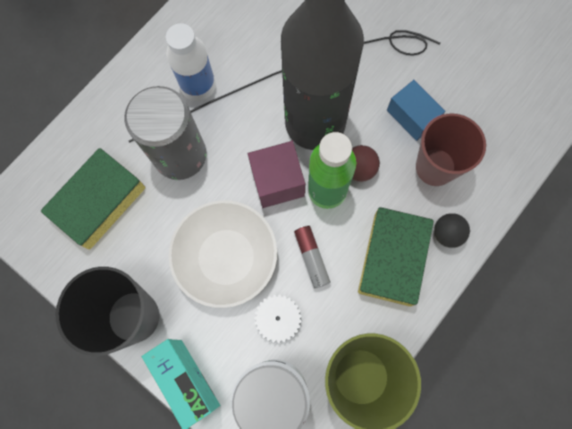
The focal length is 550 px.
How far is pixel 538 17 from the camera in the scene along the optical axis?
71.0 cm

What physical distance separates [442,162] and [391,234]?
0.120 metres

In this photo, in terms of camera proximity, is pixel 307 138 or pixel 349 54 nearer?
pixel 349 54

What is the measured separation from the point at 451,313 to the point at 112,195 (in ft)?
3.437

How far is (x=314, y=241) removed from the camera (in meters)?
0.628

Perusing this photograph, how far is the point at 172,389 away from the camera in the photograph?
1.776 feet

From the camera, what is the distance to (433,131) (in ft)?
2.031

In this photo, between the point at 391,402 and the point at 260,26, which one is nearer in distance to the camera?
the point at 391,402

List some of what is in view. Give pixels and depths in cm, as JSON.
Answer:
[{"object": "can", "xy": [165, 131], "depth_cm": 55.2}, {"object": "cup", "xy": [105, 312], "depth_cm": 61.4}, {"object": "sponge", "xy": [396, 256], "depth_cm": 61.0}, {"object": "ball", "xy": [365, 163], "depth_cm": 62.5}]

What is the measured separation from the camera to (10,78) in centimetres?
160.6

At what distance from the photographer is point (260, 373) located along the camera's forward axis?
0.483 meters

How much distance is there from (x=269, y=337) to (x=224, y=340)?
0.177 ft

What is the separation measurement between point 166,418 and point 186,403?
3.023 ft

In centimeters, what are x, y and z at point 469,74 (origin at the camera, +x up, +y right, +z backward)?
(17.5, 23.0, -69.3)

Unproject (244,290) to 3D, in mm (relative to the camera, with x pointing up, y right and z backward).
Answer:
(-85, -47, -620)

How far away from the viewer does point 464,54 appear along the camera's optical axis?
0.700 meters

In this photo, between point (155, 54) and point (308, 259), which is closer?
point (308, 259)

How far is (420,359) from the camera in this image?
1.399m
